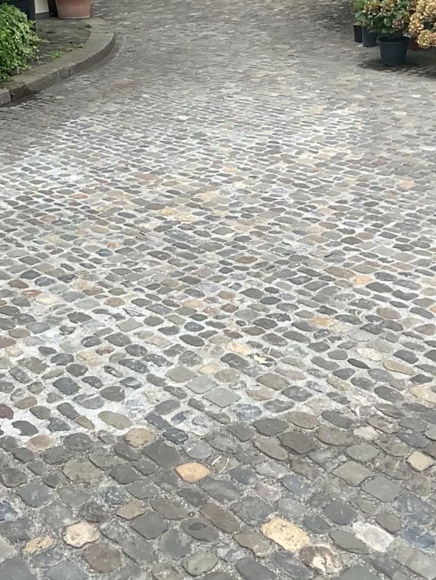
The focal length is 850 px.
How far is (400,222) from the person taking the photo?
435 centimetres

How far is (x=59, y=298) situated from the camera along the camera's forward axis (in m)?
3.66

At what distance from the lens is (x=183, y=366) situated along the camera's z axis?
10.1 ft

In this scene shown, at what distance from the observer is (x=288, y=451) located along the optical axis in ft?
8.49

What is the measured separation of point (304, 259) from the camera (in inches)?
156

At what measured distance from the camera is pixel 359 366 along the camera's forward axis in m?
3.03

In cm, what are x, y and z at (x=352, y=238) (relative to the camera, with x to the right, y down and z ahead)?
(66, -25, 418)

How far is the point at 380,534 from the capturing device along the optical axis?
2222mm

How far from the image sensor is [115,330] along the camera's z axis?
3357 mm

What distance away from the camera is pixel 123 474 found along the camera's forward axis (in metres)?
2.49

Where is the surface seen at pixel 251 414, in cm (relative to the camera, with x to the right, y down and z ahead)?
(11, 41, 277)
